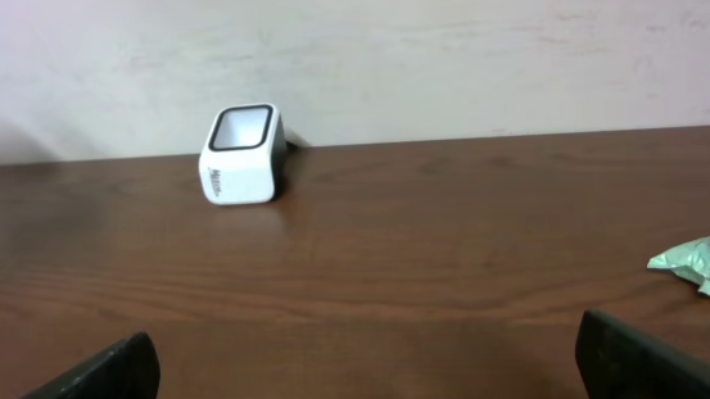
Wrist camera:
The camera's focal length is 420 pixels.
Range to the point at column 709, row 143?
503 millimeters
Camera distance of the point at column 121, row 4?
551 millimeters
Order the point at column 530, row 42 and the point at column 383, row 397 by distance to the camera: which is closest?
the point at column 383, row 397
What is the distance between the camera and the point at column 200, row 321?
339 millimeters
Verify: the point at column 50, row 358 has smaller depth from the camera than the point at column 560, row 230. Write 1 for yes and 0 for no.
1
